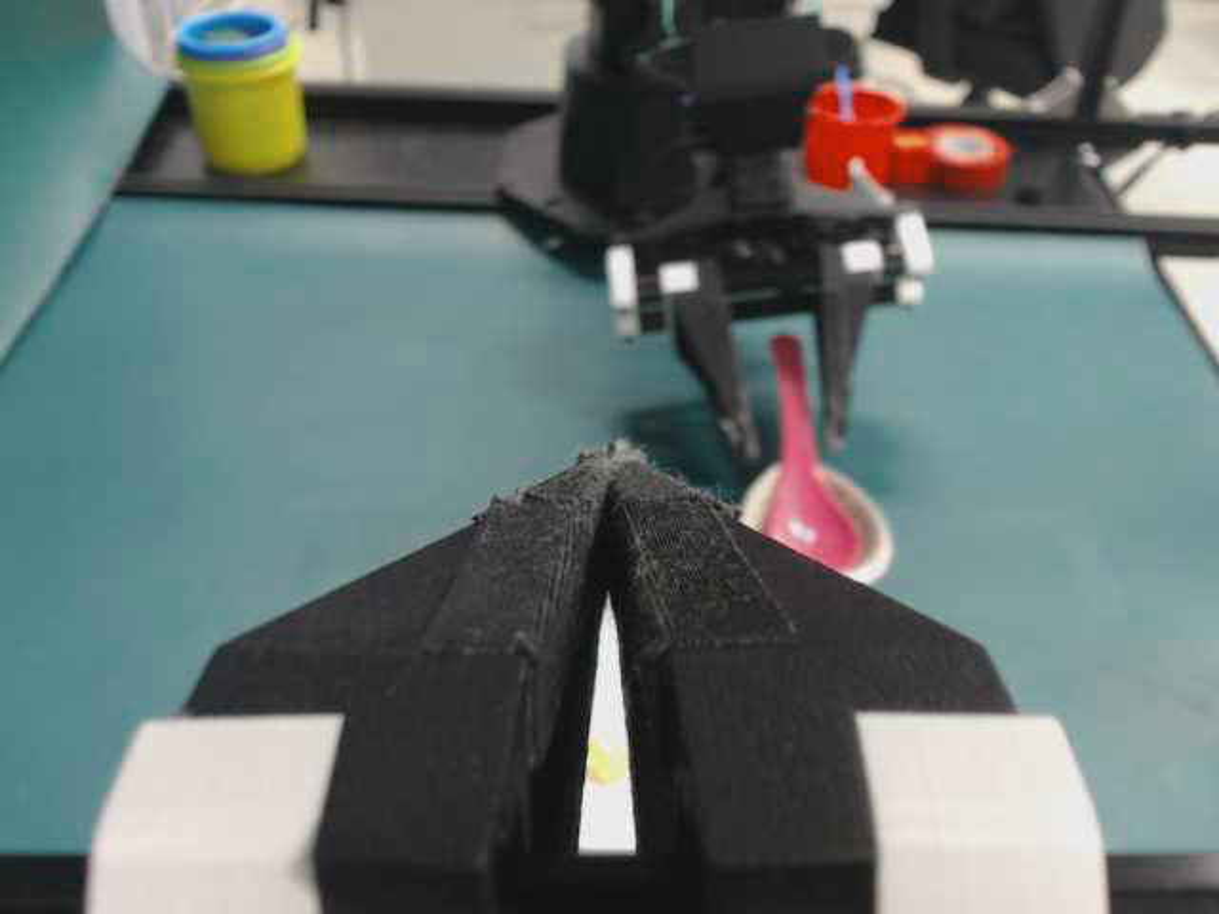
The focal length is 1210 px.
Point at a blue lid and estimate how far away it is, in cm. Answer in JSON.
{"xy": [214, 37], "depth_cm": 58.9}
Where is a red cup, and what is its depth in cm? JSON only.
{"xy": [879, 122], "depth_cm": 54.0}
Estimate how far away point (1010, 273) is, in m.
0.53
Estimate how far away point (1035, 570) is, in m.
0.37
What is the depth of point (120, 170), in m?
0.59
